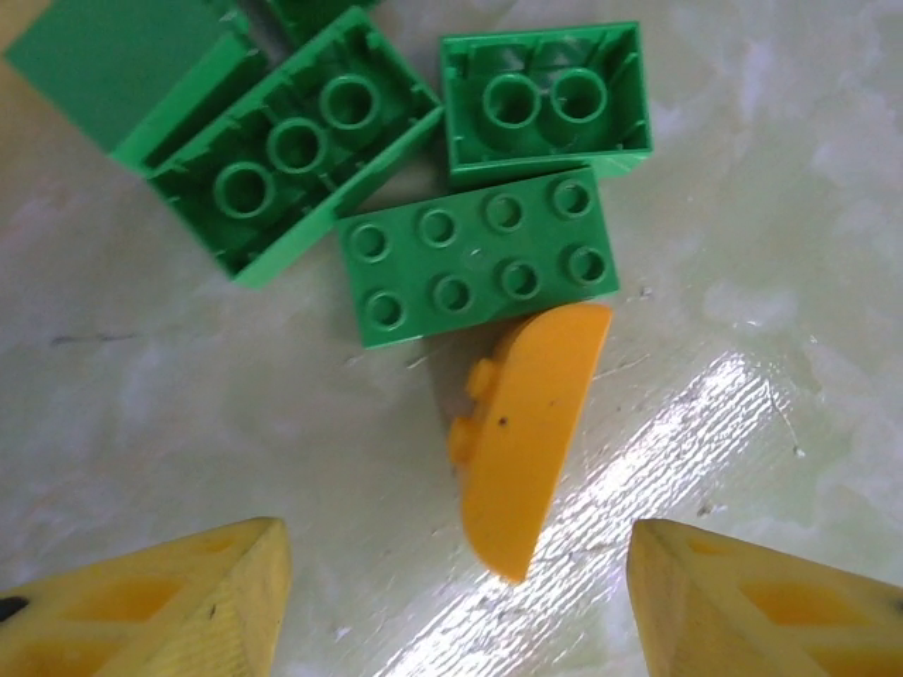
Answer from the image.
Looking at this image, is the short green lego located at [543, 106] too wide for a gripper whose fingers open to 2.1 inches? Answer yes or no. no
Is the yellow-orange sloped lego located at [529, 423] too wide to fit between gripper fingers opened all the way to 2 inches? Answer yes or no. no
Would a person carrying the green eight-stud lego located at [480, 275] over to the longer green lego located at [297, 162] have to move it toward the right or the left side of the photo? left
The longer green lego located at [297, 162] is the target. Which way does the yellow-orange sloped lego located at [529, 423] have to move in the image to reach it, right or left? left
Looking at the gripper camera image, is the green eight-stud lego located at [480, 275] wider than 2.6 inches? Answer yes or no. no
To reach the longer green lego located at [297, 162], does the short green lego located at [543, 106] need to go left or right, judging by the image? left
